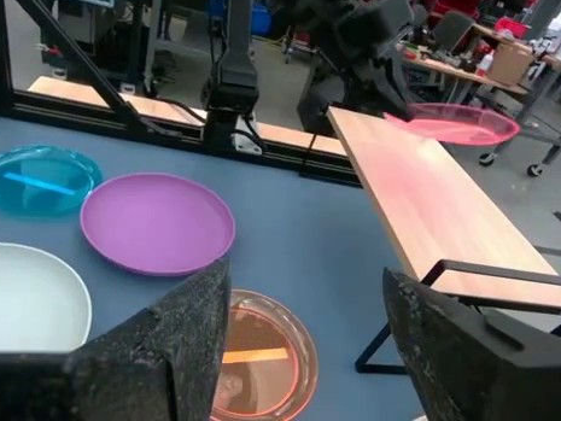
How far is the magenta plate at (158, 222) from where the fingertips are, in centimeters? Reply in plain English. -> Estimated at 43.7 centimeters.
Give the horizontal offset in the image from the fingertips to the pink plate at (448, 123). I need it in centimeters. Reply in plain English. -> 19.8 centimeters right to line up with the pink plate at (448, 123).
How far ahead, along the approach direction, is the pink plate at (448, 123) from the gripper fingers, in centimeters? Reply in plain English. -> Around 35.3 centimeters to go.
